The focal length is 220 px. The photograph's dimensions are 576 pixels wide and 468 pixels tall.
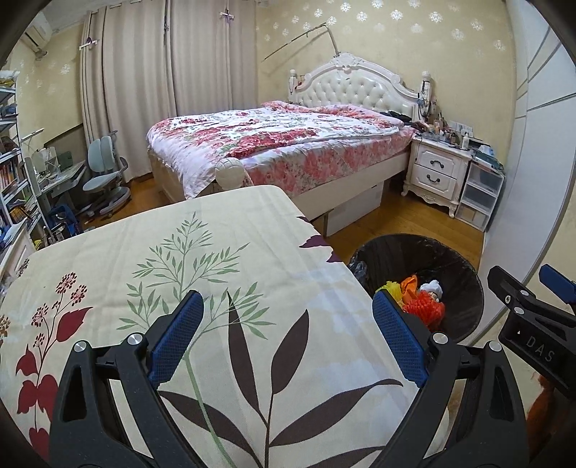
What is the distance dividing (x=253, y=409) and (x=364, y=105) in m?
2.540

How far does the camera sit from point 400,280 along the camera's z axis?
437mm

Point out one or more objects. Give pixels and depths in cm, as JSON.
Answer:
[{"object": "cream tablecloth", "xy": [223, 273], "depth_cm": 26.2}]

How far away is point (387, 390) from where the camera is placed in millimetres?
145

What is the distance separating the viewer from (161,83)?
193.5 cm

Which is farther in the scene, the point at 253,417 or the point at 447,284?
the point at 447,284

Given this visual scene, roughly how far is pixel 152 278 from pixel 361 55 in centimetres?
272.0

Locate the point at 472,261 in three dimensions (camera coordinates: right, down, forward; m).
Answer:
(1.208, 0.192, 1.089)

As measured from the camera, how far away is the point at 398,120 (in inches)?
57.37

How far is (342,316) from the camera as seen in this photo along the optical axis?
0.706 feet

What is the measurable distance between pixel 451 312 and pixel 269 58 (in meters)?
3.727

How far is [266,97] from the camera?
304.5 centimetres

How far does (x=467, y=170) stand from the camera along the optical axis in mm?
1286

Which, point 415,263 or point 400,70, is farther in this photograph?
point 400,70

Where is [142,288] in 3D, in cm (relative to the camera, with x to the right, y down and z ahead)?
(-18.9, 7.1, 23.5)

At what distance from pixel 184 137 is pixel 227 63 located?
2237 millimetres

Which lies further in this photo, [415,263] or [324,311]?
[415,263]

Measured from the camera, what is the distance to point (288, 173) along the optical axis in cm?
83.2
